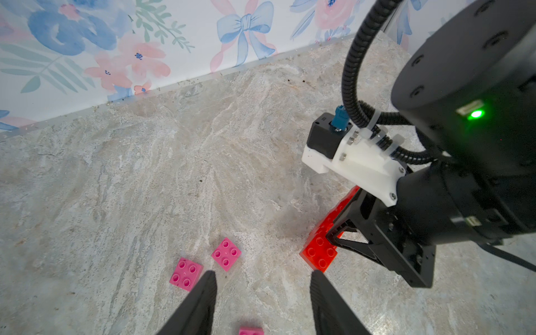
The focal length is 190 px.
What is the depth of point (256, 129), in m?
0.394
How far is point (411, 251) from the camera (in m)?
0.146
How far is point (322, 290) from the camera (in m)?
0.078
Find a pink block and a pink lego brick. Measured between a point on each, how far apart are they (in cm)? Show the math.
Pink block: pixel (188, 270), depth ≈ 25.4 cm
Pink lego brick: pixel (226, 254), depth ≈ 26.9 cm
Offset in the image plane ≈ 5.0 cm
Depth offset = 26.9 - 25.4 = 1.5 cm
Straight-line distance = √(offset in the image plane² + depth offset²) = √(5.0² + 1.5²) = 5.2 cm
